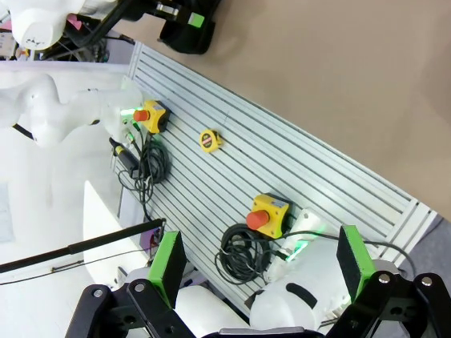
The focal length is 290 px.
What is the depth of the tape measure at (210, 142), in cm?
80.4
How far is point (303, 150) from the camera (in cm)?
62.9
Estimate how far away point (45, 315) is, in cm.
154.6
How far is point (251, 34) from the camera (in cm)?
50.5
